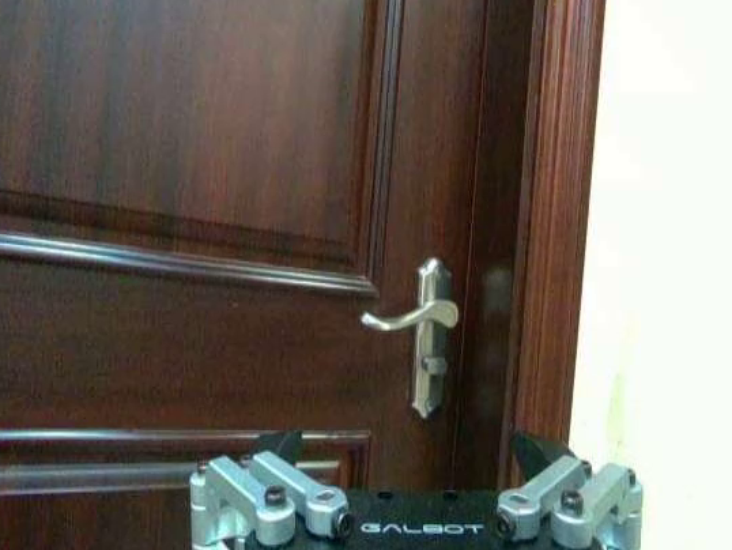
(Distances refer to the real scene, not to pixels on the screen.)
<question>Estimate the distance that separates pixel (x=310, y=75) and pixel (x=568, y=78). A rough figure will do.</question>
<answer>about 28 cm</answer>
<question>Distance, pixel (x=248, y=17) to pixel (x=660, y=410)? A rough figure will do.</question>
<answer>about 60 cm</answer>
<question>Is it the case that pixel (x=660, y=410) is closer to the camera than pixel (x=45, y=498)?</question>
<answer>no</answer>
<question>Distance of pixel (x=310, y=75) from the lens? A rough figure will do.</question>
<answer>about 49 cm</answer>
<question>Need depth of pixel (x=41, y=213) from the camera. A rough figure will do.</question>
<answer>about 42 cm</answer>
